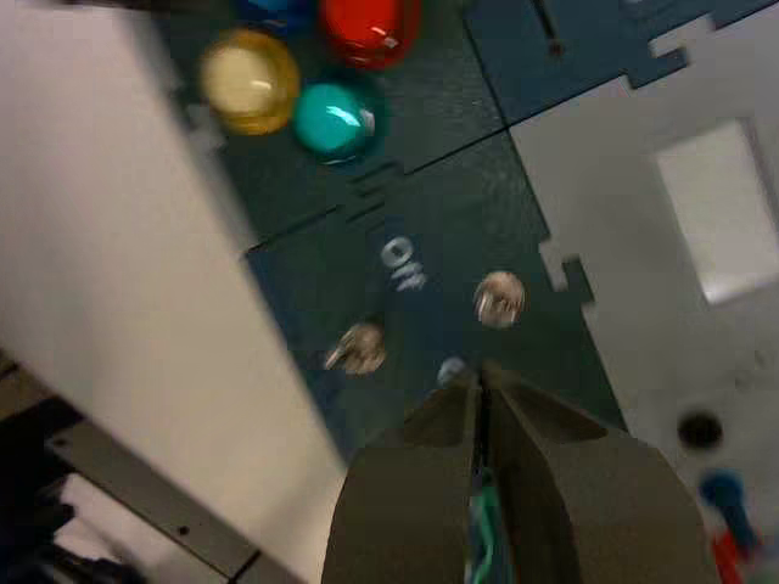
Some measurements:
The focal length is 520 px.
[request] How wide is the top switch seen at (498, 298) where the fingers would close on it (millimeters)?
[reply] Approximately 17 millimeters.
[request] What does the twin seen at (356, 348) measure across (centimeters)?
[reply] Approximately 2.0 centimeters.
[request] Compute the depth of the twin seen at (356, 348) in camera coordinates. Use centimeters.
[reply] Approximately 18.8 centimeters.
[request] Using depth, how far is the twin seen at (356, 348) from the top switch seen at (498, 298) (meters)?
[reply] Approximately 0.056 meters.
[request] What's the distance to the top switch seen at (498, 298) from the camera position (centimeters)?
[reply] Approximately 17.4 centimeters.
